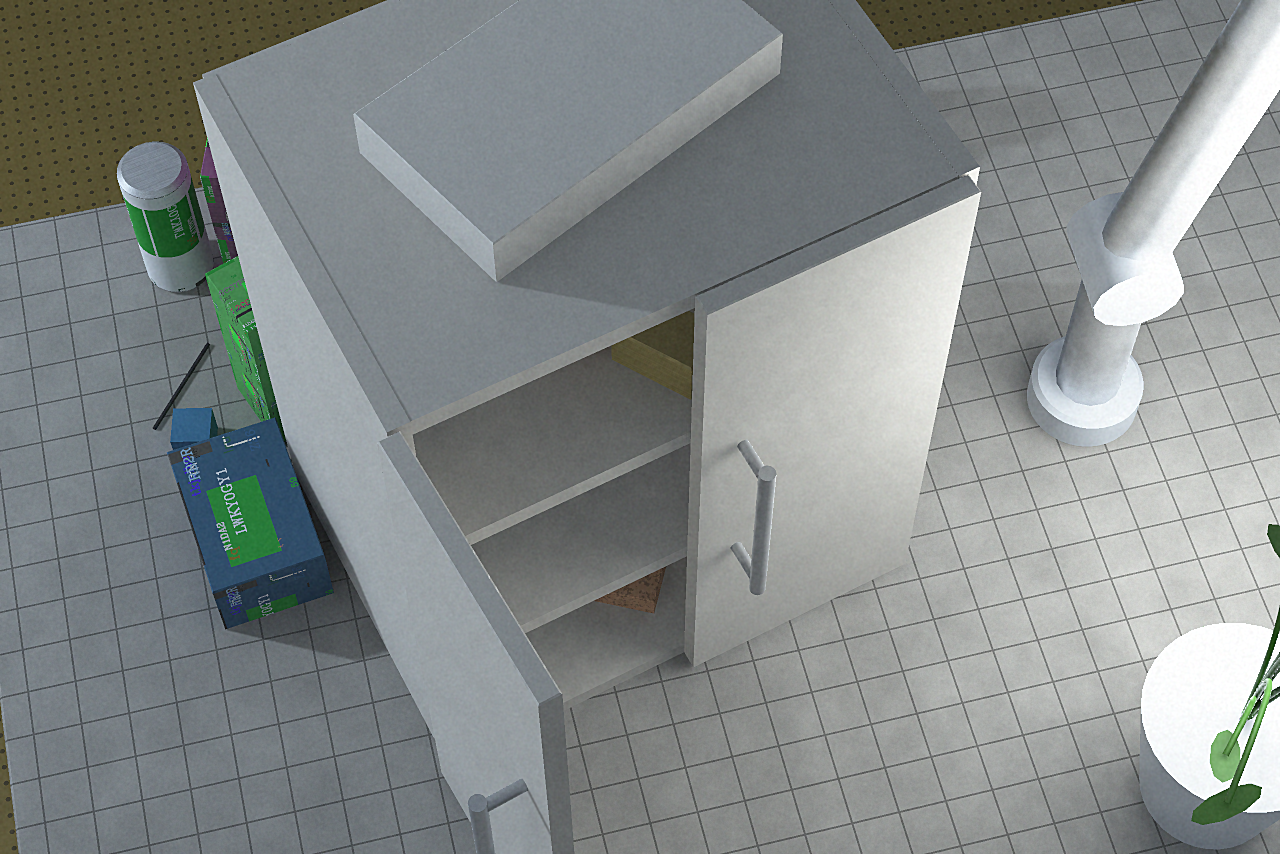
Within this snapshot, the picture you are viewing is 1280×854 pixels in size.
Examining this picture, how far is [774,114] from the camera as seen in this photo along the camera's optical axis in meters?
1.39

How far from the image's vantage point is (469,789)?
158.9cm

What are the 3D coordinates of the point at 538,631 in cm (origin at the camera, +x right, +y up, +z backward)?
(-7.3, -14.8, -172.7)

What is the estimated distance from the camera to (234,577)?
1697 millimetres

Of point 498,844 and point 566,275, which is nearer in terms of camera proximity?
point 566,275

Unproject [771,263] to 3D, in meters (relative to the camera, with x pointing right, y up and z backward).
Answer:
(0.074, 0.092, -1.339)

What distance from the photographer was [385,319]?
1.32 meters

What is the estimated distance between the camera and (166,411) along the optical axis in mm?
1835

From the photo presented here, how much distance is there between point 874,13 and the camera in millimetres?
3212

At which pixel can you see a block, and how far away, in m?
(192,426), 1.797 m

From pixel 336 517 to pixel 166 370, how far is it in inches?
10.24

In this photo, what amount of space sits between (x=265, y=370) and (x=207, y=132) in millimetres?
325

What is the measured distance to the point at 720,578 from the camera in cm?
162.1

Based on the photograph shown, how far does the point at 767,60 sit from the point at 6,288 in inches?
30.61

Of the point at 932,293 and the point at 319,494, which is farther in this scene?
the point at 319,494

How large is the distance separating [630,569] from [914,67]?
626 millimetres

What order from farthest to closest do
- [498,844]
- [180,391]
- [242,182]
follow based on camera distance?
[180,391]
[498,844]
[242,182]

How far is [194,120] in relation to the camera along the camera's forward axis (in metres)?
3.12
